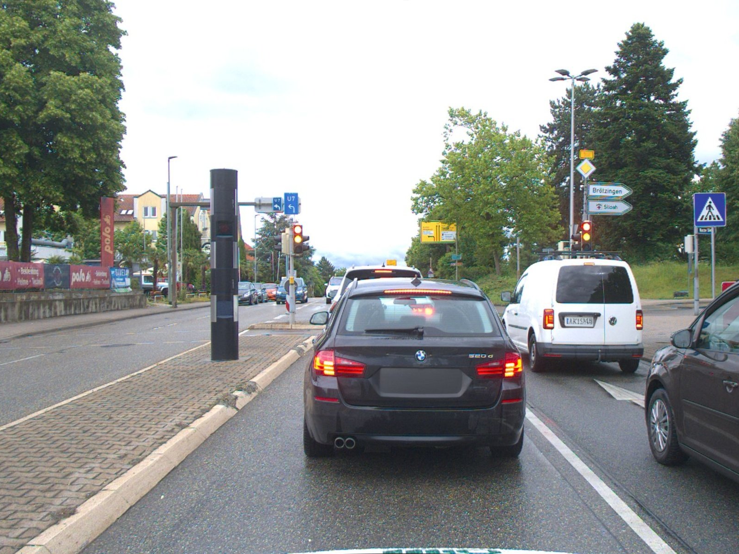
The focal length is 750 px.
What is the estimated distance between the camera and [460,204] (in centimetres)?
5767

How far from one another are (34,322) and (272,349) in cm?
1628

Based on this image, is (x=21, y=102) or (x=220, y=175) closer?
(x=220, y=175)

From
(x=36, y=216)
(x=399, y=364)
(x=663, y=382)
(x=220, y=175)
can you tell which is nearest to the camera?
(x=399, y=364)

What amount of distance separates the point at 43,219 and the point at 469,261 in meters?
34.3

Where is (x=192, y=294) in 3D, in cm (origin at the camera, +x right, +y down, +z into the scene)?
(-1297, 123, 5554)

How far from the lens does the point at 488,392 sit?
17.7ft

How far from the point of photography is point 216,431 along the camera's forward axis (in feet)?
23.6

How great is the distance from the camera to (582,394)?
31.5ft

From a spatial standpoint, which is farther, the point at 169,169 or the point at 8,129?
the point at 169,169

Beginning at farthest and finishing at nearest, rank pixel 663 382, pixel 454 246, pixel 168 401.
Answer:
pixel 454 246 > pixel 168 401 > pixel 663 382

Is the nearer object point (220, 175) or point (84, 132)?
point (220, 175)

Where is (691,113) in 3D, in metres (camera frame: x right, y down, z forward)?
(25.57, -12.37, 58.09)

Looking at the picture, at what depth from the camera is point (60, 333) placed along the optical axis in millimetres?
23783

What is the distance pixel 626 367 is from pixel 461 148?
151 ft

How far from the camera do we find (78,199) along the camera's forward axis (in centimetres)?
4051

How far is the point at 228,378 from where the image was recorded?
10.2 meters

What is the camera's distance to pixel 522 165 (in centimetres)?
5352

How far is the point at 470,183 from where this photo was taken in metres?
54.7

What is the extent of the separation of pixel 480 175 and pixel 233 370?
4382cm

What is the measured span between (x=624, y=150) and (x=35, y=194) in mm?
41457

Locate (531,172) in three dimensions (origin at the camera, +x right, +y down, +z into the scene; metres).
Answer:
(11.66, -7.17, 53.11)

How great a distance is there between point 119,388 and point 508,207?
46.9m
